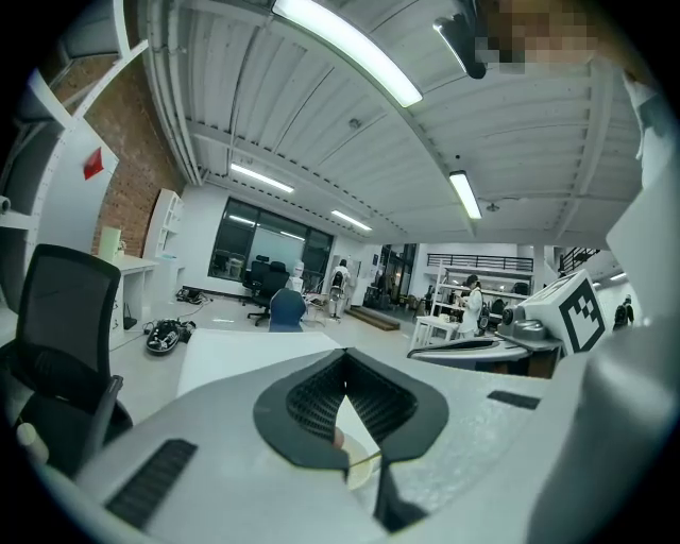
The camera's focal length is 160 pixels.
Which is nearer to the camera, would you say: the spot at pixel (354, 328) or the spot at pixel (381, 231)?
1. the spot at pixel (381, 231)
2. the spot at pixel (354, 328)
2
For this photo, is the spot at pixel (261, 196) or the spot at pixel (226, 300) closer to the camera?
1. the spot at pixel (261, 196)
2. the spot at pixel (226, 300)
2
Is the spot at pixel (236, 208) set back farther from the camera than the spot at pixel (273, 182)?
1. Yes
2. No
1
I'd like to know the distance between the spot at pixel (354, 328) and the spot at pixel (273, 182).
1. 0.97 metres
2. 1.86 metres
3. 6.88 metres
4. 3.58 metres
4
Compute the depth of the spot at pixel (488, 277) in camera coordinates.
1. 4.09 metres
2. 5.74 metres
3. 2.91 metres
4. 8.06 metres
3
